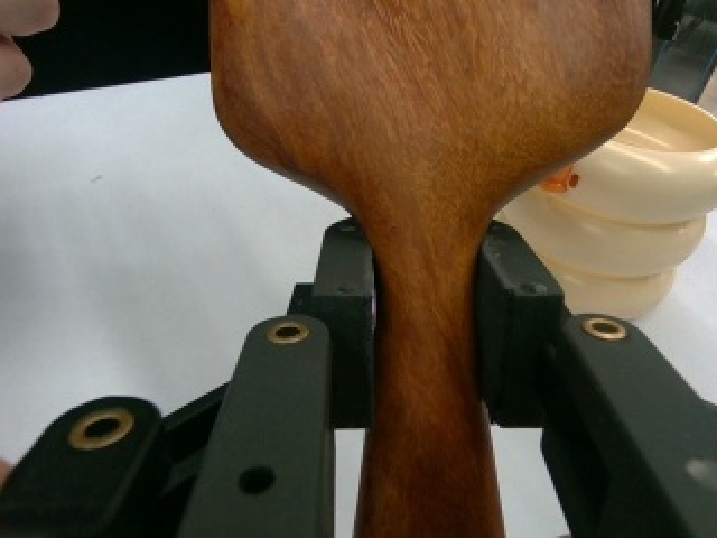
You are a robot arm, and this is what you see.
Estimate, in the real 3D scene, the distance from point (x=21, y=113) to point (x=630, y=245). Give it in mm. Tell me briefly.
About 456 mm.
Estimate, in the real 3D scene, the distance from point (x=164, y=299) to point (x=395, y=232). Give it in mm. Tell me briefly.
About 204 mm.
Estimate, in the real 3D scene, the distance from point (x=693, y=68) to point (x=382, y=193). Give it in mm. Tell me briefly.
About 2080 mm.
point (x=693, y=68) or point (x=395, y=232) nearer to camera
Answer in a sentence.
Point (x=395, y=232) is in front.
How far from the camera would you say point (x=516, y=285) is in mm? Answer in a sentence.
I'd estimate 74 mm.
